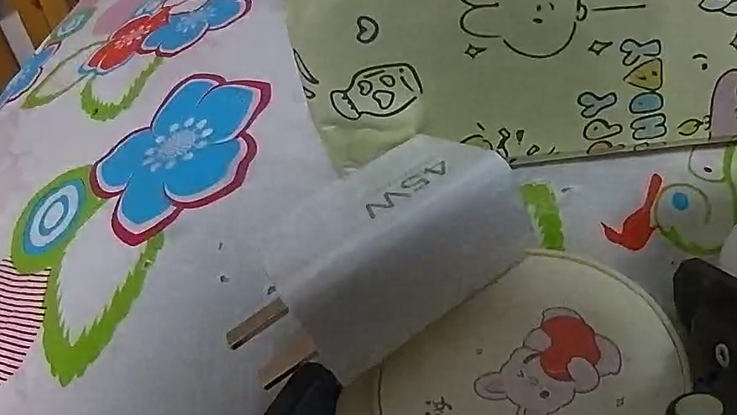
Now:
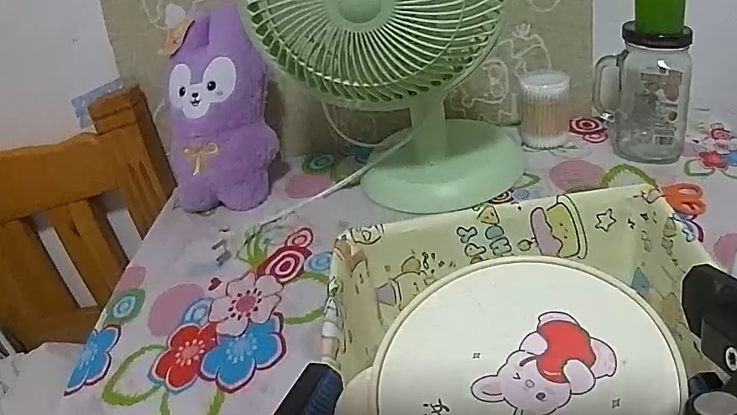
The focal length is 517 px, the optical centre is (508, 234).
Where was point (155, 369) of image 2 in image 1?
[90, 60]
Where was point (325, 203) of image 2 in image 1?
out of view
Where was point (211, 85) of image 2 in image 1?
out of view
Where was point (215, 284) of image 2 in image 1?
out of view
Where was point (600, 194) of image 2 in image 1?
out of view
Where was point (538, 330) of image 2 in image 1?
moved
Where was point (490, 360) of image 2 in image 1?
moved
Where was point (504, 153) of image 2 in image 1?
out of view
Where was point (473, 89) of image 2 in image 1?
out of view
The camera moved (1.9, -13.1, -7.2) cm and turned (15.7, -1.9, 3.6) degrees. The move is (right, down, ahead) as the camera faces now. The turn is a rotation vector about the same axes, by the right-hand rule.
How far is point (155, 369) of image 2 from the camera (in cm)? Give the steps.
Match in image 1: (90, 60)
Lens distortion: too large to triangulate
Depth by eye ≈ 32.8 cm
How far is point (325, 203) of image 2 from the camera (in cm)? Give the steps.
Match in image 1: out of view, so can't triangulate
Depth by eye ≈ 50.7 cm
